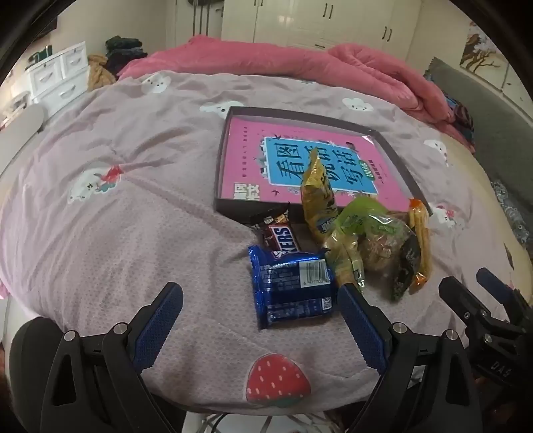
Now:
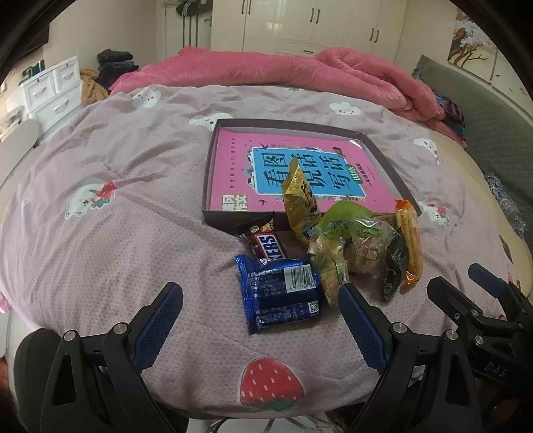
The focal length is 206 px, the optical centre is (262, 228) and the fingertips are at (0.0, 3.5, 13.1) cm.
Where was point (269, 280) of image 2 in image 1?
[284, 274]
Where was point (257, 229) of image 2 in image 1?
[271, 220]
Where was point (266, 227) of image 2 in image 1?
[281, 219]
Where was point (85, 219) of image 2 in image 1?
[89, 203]
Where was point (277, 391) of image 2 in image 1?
[284, 389]
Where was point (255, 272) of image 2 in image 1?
[269, 265]
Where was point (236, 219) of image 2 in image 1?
[249, 209]
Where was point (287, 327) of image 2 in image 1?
[298, 323]
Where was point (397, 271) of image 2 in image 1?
[410, 271]
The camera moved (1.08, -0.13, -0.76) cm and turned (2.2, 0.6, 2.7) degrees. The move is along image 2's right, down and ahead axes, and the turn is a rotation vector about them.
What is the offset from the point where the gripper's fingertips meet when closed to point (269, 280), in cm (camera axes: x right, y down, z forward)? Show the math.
Same point in image 1: (284, 274)
Lens distortion: small
Corrected for the turn = (284, 274) rotated by (-2.2, -0.6, -2.7) degrees = (284, 281)
Parallax in x = 284 - 269 = 15 px
Pixels from centre = 284 - 262 = 22 px
Depth = (focal length * move right - pixels from centre * move ahead) / parallax = (206 * 1.08 - 22 * (-0.76)) / 15 = (222.48 - (-16.72)) / 15 = 239.2 / 15 = 15.9 cm
Right of the camera = (x - centre x) * depth / focal length = (269 - 262) * 15.9 / 206 = 0.5 cm
Down from the camera = (y - centre y) * depth / focal length = (280 - 228) * 15.9 / 206 = 4.0 cm
From the fingertips = (right, down, depth) - fingertips = (0.5, 4.0, 15.9) - (0.0, 3.5, 13.1) = (0.5, 0.5, 2.8) cm
Is that point where the fingertips would close? no
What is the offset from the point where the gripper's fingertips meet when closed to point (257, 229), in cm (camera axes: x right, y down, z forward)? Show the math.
Same point in image 1: (271, 220)
Lens distortion: small
Corrected for the turn = (271, 220) rotated by (-2.2, -0.6, -2.7) degrees = (269, 228)
Parallax in x = 269 - 257 = 12 px
Pixels from centre = 269 - 262 = 7 px
Depth = (focal length * move right - pixels from centre * move ahead) / parallax = (206 * 1.08 - 7 * (-0.76)) / 12 = (222.48 - (-5.32)) / 12 = 227.8 / 12 = 19.0 cm
Right of the camera = (x - centre x) * depth / focal length = (257 - 262) * 19.0 / 206 = -0.5 cm
Down from the camera = (y - centre y) * depth / focal length = (229 - 228) * 19.0 / 206 = 0.1 cm
From the fingertips = (right, down, depth) - fingertips = (-0.5, 0.1, 19.0) - (0.0, 3.5, 13.1) = (-0.5, -3.4, 5.9) cm
Is that point where the fingertips would close? no
